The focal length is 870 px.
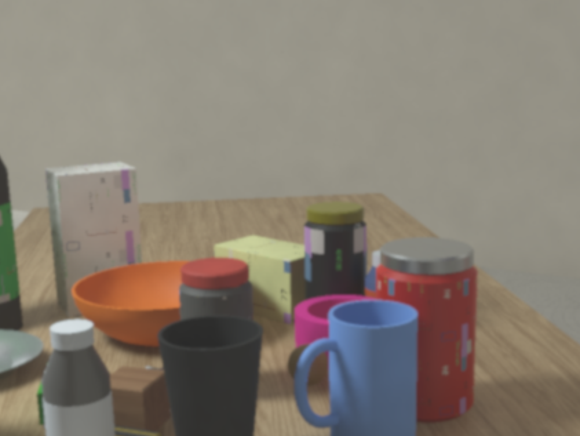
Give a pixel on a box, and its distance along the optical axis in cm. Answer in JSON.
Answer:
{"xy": [91, 224], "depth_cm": 105.0}

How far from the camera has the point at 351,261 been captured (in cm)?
95.9

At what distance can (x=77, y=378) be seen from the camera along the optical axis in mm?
613

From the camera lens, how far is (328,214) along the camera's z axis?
949 millimetres

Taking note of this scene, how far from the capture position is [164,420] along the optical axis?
2.480ft

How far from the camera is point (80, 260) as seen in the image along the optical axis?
105.1 cm

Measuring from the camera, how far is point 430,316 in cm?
72.0

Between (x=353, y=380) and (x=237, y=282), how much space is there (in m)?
0.161

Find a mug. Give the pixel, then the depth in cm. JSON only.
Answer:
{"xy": [367, 378], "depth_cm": 67.2}

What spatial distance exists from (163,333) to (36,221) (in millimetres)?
1040

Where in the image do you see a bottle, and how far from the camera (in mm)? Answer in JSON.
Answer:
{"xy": [79, 415], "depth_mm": 615}

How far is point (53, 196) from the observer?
1054 mm

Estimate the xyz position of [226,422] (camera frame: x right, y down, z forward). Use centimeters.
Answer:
(-4.7, 15.3, 64.4)

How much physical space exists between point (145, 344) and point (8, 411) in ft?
0.589

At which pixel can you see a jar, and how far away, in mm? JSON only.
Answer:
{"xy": [441, 319], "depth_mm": 721}

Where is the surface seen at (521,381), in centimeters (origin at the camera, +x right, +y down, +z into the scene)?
(22.4, 15.8, 83.1)

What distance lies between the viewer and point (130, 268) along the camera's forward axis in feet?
3.484

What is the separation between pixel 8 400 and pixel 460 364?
1.379ft
